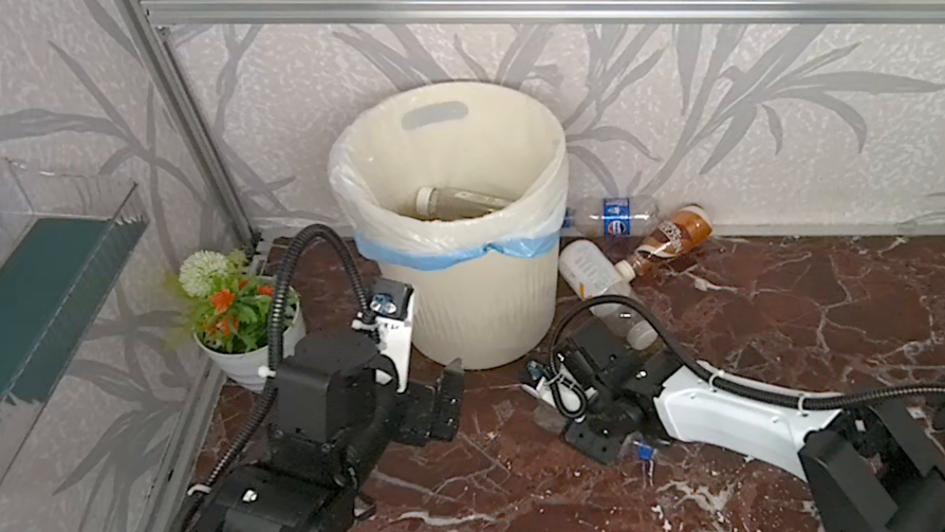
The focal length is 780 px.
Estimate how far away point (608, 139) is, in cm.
115.7
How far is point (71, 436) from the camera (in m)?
0.87
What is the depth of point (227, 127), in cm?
112.4
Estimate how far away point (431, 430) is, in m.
0.69
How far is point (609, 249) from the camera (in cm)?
122.5
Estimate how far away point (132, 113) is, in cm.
99.0
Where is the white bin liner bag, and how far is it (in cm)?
(422, 176), 107.1 cm
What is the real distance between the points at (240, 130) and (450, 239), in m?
0.49
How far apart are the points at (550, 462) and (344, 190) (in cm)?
41.4
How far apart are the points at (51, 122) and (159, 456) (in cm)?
44.8
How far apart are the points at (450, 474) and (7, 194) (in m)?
0.56
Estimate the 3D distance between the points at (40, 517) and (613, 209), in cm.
82.0
